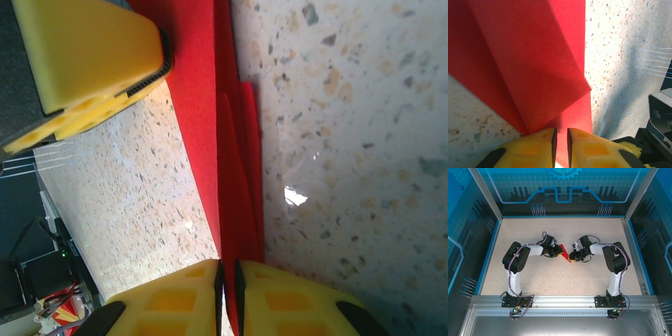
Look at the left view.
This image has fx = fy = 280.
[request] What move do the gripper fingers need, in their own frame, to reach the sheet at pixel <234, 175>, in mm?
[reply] right 1, up 34 and forward 5
